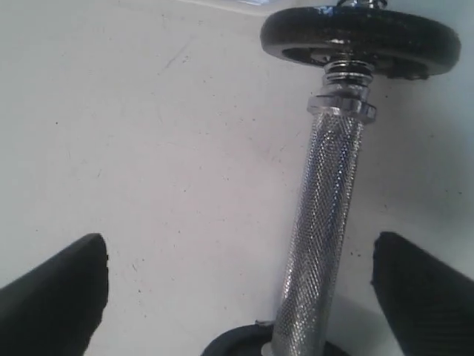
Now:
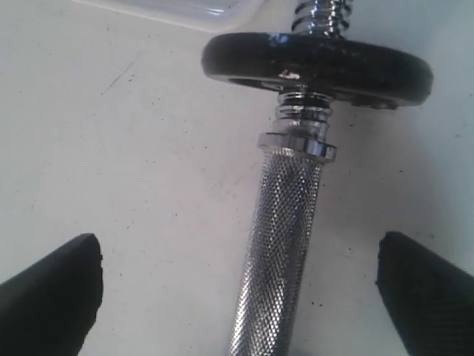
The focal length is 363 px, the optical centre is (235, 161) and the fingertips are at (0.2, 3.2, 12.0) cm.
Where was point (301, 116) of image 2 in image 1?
[345, 81]
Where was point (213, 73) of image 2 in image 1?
[272, 43]
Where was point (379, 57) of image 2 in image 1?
[416, 24]
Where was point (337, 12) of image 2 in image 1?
out of view
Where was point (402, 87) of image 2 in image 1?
[435, 51]
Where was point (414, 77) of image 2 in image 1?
[445, 42]
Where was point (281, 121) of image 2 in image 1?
[328, 86]
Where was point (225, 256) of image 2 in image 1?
[272, 214]
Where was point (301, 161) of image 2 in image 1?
[346, 119]
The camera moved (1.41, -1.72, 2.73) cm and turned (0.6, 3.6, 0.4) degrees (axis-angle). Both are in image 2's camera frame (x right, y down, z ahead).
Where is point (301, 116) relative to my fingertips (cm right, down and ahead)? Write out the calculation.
Match in image 1: (345, 81)
Lens distortion: small
Without the rotation = (345, 81) rotated by (-0.6, -3.6, -0.4) degrees = (320, 86)
Shift in y = 86 - 116 = -30 px
Pixels from centre = 86 - 161 = -75 px
Depth = (focal length × move down - pixels from centre × move ahead) / shift = (363 × (-1.72) - (-75) × 2.73) / (-30) = (-624.36 - (-204.75)) / (-30) = -419.61 / (-30) = 14.0 cm
Right of the camera = (x - centre x) × depth / focal length = (301 - 235) × 14.0 / 363 = 2.5 cm
Down from the camera = (y - centre y) × depth / focal length = (116 - 161) × 14.0 / 363 = -1.7 cm
Offset = (right, down, depth) - fingertips = (2.5, -1.7, 14.0) - (0.2, 3.2, 12.0) = (2.3, -4.9, 2.0) cm
Is that point where the fingertips would close? no
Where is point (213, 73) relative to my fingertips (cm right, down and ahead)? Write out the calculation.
Match in image 1: (272, 43)
Lens distortion: small
Without the rotation = (272, 43) rotated by (-0.6, -3.6, -0.4) degrees = (248, 48)
Shift in x = 248 - 213 = 35 px
Pixels from centre = 248 - 235 = 13 px
Depth = (focal length × move right - pixels from centre × move ahead) / shift = (363 × 1.41 - 13 × 2.73) / 35 = (511.83 - 35.49) / 35 = 476.34 / 35 = 13.6 cm
Right of the camera = (x - centre x) × depth / focal length = (213 - 235) × 13.6 / 363 = -0.8 cm
Down from the camera = (y - centre y) × depth / focal length = (73 - 161) × 13.6 / 363 = -3.3 cm
Offset = (right, down, depth) - fingertips = (-0.8, -3.3, 13.6) - (0.2, 3.2, 12.0) = (-1.0, -6.5, 1.6) cm
Is that point where the fingertips would close? no
